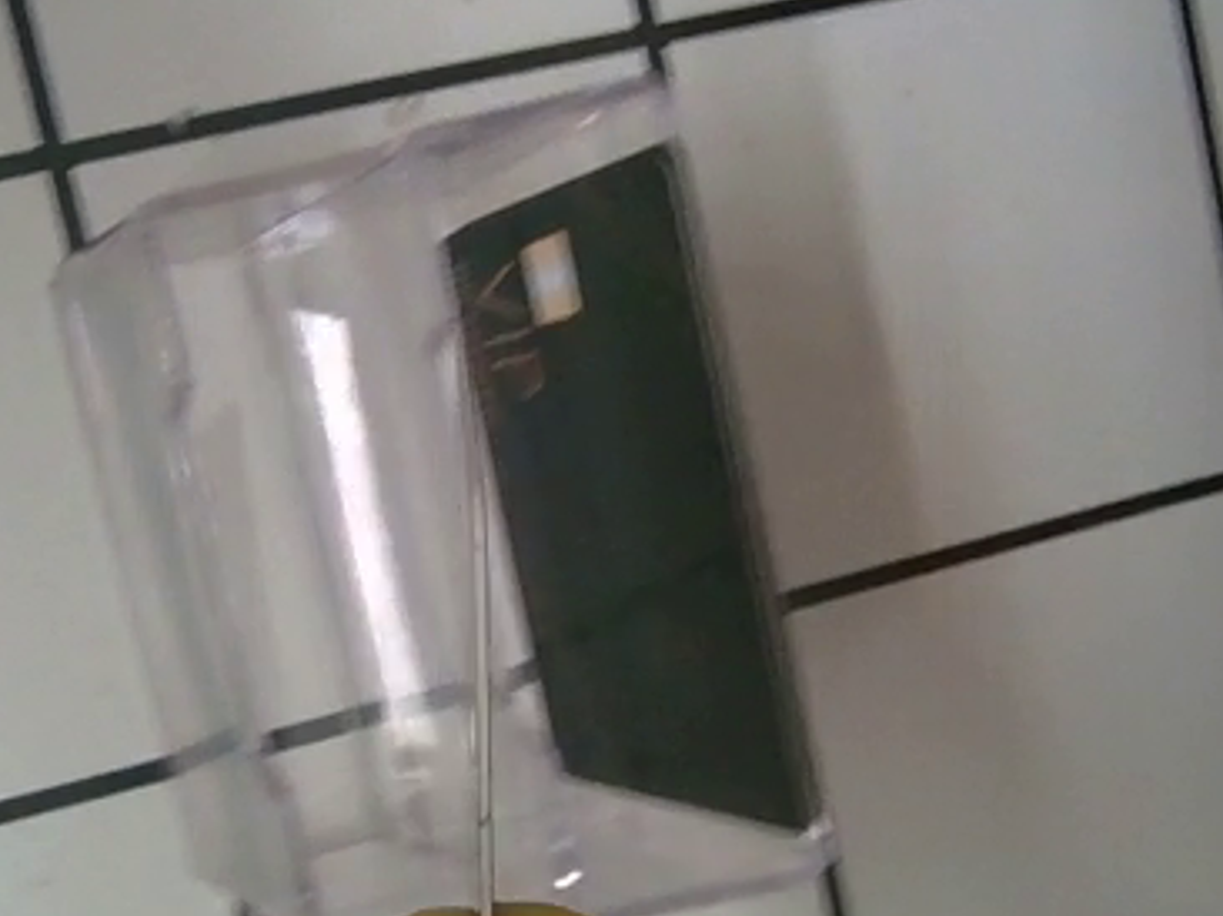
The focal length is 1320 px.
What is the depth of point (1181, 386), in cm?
24.1
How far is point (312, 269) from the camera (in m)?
0.215
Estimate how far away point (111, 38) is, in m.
0.208
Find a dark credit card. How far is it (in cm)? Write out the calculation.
Location: (629, 509)
Endpoints: (553, 189), (694, 808)
Span in the image = √((694 − 553)² + (808 − 189)²) = 635 px
Physical span ≈ 8.5 cm
Depth = focal length × physical span ÷ span in the image = 1320 × 8.5 ÷ 635 = 17.7 cm
